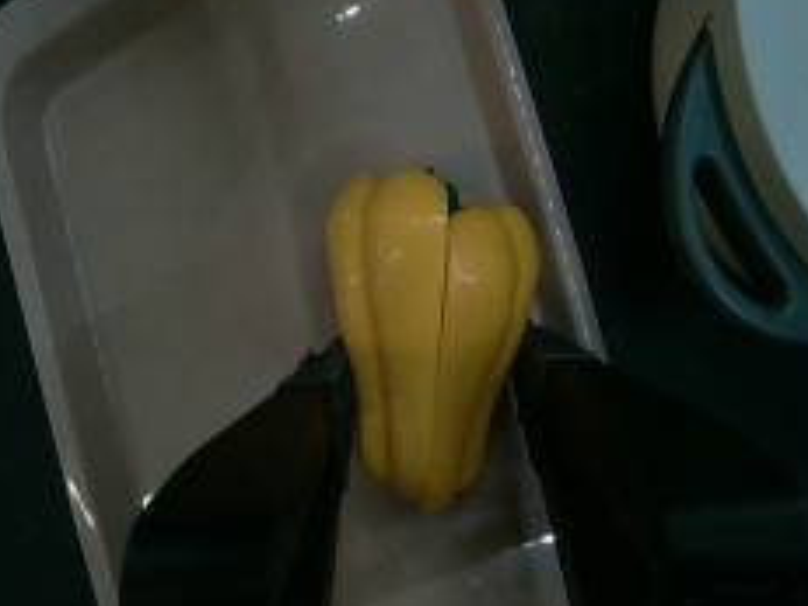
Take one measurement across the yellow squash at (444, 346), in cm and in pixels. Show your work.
Actual size ≈ 3.9 cm
Edges: (338, 313), (508, 367)
Apparent size = √((508 − 338)² + (367 − 313)²) = 178 px
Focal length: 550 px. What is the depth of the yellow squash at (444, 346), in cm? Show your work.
Depth = focal length × actual size / apparent size = 550 × 3.9 / 178 = 12.1 cm
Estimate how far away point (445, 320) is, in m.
0.116
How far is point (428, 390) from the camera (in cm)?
11.8
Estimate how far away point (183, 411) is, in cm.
15.8
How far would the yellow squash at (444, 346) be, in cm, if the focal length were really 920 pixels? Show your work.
Depth = focal length × actual size / apparent size = 920 × 3.9 / 178 = 20.2 cm
